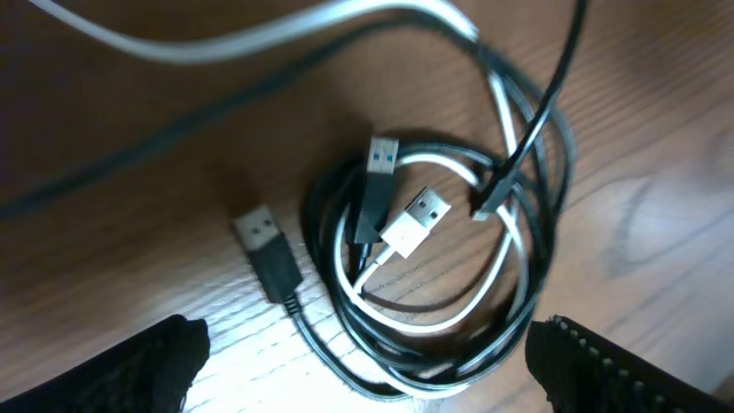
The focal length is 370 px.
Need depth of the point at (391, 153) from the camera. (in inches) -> Depth: 5.2 inches.
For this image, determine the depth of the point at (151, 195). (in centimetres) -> About 12.0 centimetres from the camera.
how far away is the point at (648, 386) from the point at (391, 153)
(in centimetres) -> About 9.3 centimetres.
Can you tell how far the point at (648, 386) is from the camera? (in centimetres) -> It's about 6.3 centimetres away.
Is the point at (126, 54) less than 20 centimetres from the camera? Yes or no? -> Yes.
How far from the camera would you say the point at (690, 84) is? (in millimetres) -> Maybe 221 millimetres.
